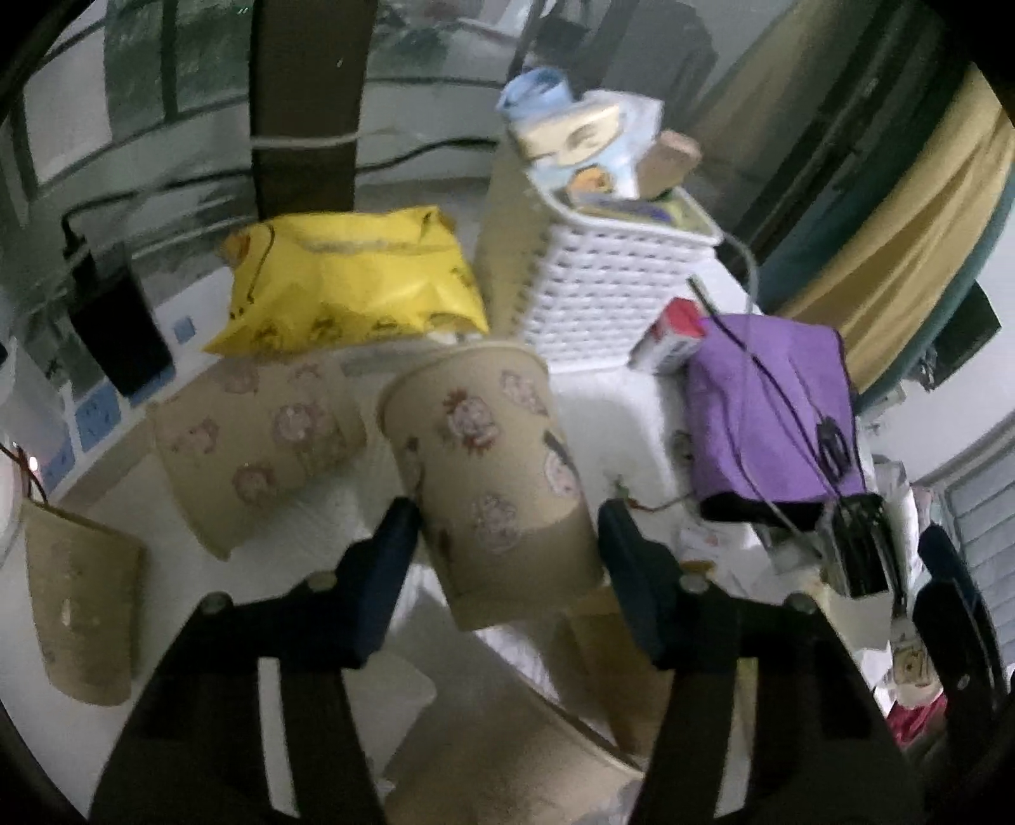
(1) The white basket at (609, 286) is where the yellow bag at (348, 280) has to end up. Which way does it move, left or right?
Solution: Right
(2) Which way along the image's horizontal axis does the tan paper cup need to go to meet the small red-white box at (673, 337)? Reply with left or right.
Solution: Right
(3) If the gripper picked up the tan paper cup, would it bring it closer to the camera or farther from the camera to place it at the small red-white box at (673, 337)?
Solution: Farther
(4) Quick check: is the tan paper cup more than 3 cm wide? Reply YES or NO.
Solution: YES
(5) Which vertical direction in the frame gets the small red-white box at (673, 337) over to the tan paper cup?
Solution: Down
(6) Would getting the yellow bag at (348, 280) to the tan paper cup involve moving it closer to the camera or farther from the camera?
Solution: Closer
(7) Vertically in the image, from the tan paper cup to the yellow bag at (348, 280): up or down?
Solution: Up
